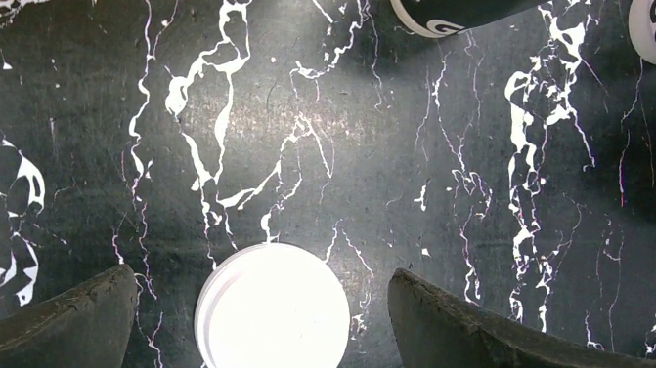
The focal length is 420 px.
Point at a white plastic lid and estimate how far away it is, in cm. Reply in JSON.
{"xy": [273, 306], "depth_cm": 23.5}
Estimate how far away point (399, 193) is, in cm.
26.4
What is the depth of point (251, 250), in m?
0.247
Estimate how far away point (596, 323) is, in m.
0.307
